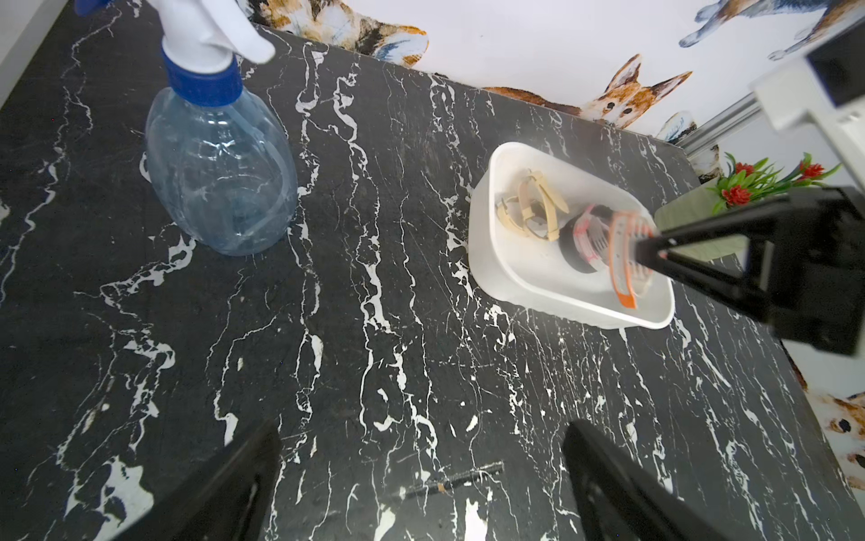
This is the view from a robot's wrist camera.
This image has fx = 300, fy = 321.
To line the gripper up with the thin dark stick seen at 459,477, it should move 1.2 inches to the right and 6.8 inches down.
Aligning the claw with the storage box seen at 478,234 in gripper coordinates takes 2.2 inches to the right and 1.0 inches down.
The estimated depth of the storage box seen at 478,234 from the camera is 12.0 inches.
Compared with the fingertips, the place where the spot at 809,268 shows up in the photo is higher.
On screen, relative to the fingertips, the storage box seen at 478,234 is higher.
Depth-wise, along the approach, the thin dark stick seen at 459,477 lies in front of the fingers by 3.4 inches.
